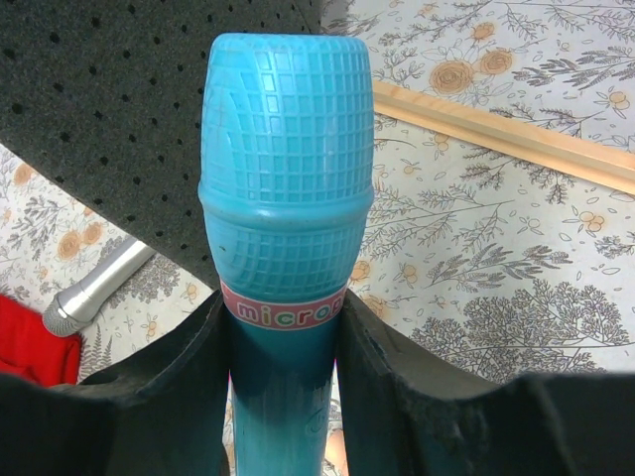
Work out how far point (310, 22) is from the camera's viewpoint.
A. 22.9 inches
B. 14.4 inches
B
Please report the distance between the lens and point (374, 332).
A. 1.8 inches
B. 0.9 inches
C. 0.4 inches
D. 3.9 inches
D
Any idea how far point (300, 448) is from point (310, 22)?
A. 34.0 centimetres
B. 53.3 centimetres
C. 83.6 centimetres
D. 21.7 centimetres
A
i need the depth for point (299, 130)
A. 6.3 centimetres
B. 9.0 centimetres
B
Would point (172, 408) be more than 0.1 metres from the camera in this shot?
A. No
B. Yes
A
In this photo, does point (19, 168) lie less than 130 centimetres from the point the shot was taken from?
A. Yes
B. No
A
